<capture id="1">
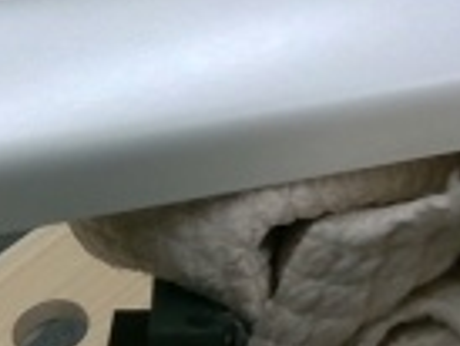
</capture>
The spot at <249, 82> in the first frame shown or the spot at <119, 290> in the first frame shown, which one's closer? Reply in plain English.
The spot at <249, 82> in the first frame shown is closer to the camera.

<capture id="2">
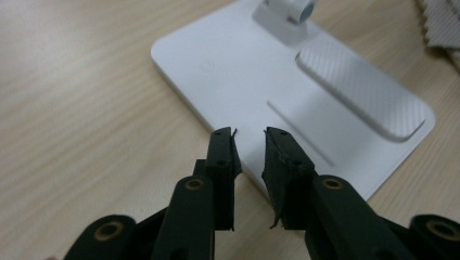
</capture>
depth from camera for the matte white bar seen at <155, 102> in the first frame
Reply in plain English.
2.6 in or so.

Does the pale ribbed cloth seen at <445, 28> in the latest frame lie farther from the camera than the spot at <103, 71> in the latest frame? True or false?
true

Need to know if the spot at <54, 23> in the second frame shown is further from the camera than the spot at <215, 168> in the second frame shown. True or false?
true

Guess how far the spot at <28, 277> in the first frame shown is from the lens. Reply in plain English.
About 19.6 in.

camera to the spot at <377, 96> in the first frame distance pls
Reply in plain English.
The camera is 2.7 in from the spot at <377, 96> in the first frame.

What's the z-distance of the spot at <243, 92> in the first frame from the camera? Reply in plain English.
That's 2.7 in.

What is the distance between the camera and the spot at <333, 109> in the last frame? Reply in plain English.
6.0 in from the camera.

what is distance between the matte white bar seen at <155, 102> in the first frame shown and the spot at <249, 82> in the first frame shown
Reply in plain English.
Around 0.4 in, point to point.

